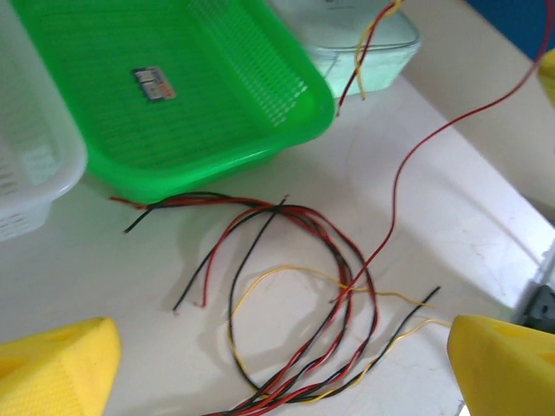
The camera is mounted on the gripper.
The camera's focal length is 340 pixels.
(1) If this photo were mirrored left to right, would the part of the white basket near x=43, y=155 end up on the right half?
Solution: yes
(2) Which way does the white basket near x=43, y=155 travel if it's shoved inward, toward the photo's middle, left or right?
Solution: right
